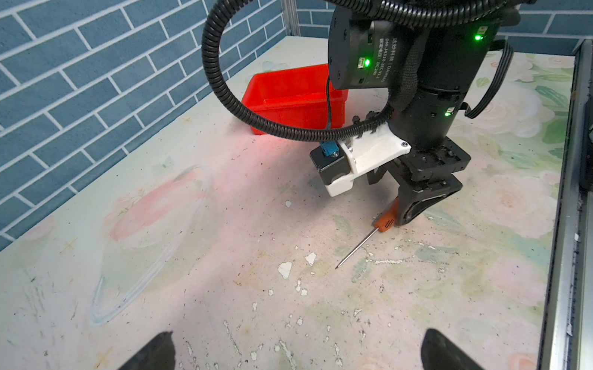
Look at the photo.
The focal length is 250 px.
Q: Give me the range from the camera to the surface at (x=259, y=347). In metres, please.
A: approximately 0.265m
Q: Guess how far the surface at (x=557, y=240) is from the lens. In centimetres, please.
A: approximately 28.2cm
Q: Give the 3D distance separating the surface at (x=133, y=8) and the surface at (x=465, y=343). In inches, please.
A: approximately 29.0in
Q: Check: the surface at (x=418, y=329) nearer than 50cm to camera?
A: yes
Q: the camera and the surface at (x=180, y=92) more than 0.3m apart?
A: yes
